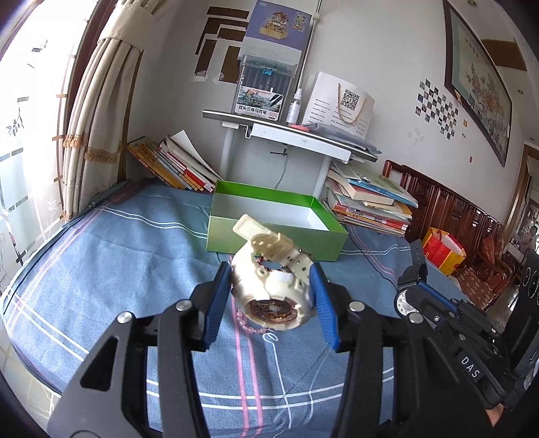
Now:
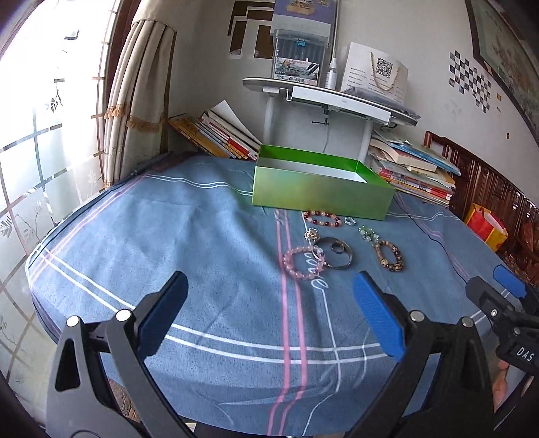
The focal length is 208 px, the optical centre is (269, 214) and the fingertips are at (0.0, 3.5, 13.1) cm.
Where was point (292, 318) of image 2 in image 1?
[246, 371]
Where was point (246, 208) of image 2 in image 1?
[201, 255]
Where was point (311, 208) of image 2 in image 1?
[263, 254]
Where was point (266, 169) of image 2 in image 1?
[220, 219]
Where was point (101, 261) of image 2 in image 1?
[70, 315]
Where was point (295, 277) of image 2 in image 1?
[248, 332]
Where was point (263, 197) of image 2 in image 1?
[217, 244]
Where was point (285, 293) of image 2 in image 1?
[239, 349]
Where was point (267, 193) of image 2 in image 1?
[221, 240]
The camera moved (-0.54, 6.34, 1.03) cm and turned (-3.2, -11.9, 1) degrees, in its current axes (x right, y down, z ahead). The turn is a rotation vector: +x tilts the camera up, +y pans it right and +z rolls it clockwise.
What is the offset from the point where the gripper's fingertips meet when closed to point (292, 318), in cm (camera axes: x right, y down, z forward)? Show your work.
Match in image 1: (246, 371)
Lens distortion: too large to triangulate
Depth by eye ≈ 17.8 cm
Right of the camera ≈ 2.2 cm
Down from the camera ≈ 9.9 cm
Offset = (right, down, depth) − fingertips = (2.2, 9.9, 17.8) − (0.0, 3.5, 13.1) = (2.2, 6.4, 4.7) cm
Between the fingers? no
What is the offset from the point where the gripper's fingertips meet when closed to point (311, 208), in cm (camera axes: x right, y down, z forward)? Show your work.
Match in image 1: (263, 254)
Lens distortion: small
With the camera's turn undone = (263, 254) rotated by (3.2, 11.9, -1) degrees = (307, 242)
Shift in y = 242 − 208 = 34 px
Pixels from centre = 242 − 214 = 28 px
Depth = (focal length × move down − pixels from centre × move ahead) ÷ shift = (208 × 6.34 − 28 × 1.03) ÷ 34 = (1318.72 − 28.84) ÷ 34 = 1289.88 ÷ 34 = 37.9 cm
Right of the camera = (x − centre x) × depth ÷ focal length = (311 − 269) × 37.9 ÷ 208 = 7.7 cm
Down from the camera = (y − centre y) × depth ÷ focal length = (208 − 214) × 37.9 ÷ 208 = -1.1 cm
Offset = (right, down, depth) − fingertips = (7.7, -1.1, 37.9) − (0.0, 3.5, 13.1) = (7.7, -4.6, 24.8) cm
Between the fingers? no
